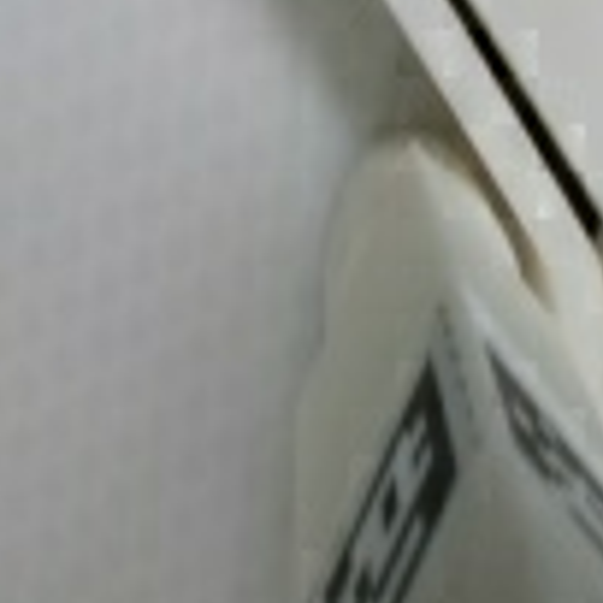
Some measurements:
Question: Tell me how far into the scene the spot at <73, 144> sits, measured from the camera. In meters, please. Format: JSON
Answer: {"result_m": 0.168}

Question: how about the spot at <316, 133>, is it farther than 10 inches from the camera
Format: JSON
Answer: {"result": false}

